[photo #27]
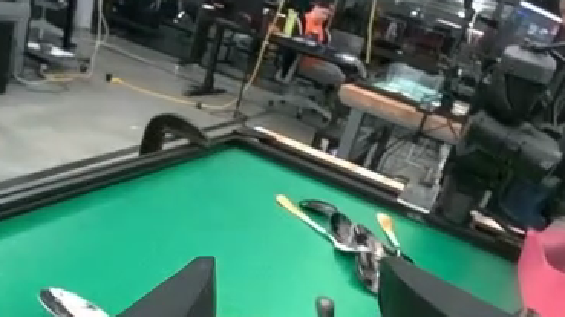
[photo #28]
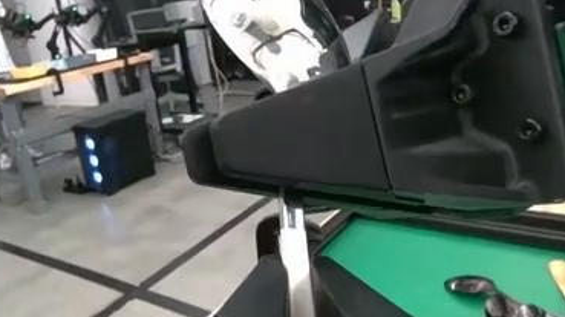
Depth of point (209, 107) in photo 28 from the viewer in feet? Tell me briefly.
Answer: Around 15.8 feet.
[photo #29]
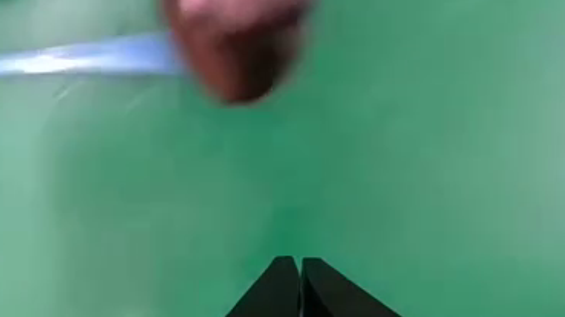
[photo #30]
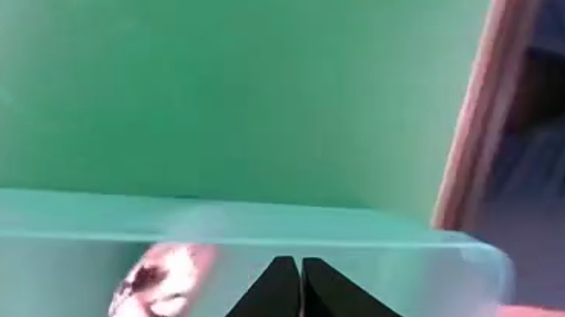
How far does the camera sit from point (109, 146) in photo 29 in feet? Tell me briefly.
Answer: 0.5 feet, roughly.
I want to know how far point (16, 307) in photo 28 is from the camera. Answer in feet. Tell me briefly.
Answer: It's roughly 6.7 feet from the lens.
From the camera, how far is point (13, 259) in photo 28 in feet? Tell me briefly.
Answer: Point (13, 259) in photo 28 sits about 8.1 feet away.
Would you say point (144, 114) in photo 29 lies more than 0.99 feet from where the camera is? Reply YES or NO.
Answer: NO
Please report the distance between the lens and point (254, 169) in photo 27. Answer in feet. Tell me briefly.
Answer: Point (254, 169) in photo 27 sits about 2.4 feet away.
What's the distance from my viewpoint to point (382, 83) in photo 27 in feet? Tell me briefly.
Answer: Close to 7.6 feet.
